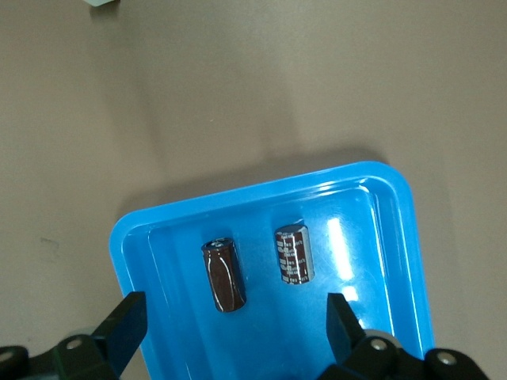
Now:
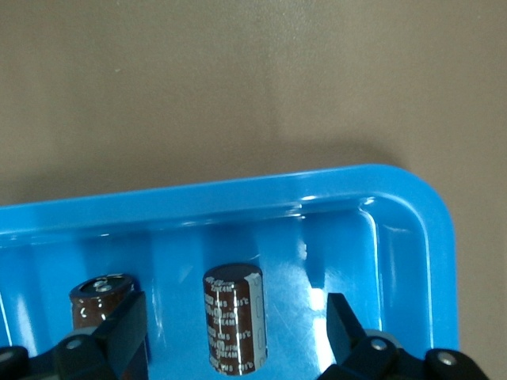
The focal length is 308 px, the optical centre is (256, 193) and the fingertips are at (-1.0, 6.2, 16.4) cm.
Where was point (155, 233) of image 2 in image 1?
[241, 212]
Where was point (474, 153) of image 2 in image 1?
[426, 146]
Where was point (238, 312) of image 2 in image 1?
[296, 248]
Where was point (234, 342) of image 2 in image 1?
[296, 265]
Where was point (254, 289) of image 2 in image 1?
[304, 235]
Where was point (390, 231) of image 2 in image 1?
[377, 197]
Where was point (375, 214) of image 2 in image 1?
[369, 187]
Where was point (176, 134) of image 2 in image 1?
[244, 154]
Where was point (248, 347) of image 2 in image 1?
[304, 268]
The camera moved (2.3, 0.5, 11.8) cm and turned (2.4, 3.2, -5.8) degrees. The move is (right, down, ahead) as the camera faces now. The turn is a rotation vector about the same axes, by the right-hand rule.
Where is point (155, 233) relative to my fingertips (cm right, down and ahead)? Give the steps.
In image 1: (241, 212)
Lens distortion: small
Corrected for the turn = (241, 212) rotated by (-2.4, -3.2, 5.8) degrees = (221, 223)
Parallax in x = 221 - 155 = 66 px
Pixels from centre = 221 - 256 = -35 px
Depth = (focal length × move right - pixels from centre × move ahead) / parallax = (308 × 2.3 - (-35) × 11.8) / 66 = (708.4 - (-413)) / 66 = 1121.4 / 66 = 17.0 cm
Right of the camera = (x - centre x) × depth / focal length = (155 - 256) × 17.0 / 308 = -5.6 cm
Down from the camera = (y - centre y) × depth / focal length = (233 - 193) × 17.0 / 308 = 2.2 cm
Offset = (right, down, depth) - fingertips = (-5.6, 2.2, 17.0) - (-1.0, 6.2, 16.4) = (-4.6, -4.0, 0.6) cm
Would the fingertips close on that exact spot? no
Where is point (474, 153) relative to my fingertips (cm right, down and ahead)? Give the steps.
In image 1: (426, 146)
Lens distortion: small
Corrected for the turn = (426, 146) rotated by (-2.4, -3.2, 5.8) degrees = (407, 176)
Parallax in x = 407 - 474 = -67 px
Pixels from centre = 407 - 256 = 151 px
Depth = (focal length × move right - pixels from centre × move ahead) / parallax = (308 × 2.3 - 151 × 11.8) / (-67) = (708.4 - 1781.8) / (-67) = -1073.4 / (-67) = 16.0 cm
Right of the camera ≈ 11.5 cm
Down from the camera ≈ -2.1 cm
Offset = (right, down, depth) - fingertips = (11.5, -2.1, 16.0) - (-1.0, 6.2, 16.4) = (12.5, -8.3, -0.4) cm
Would the fingertips close on that exact spot? no
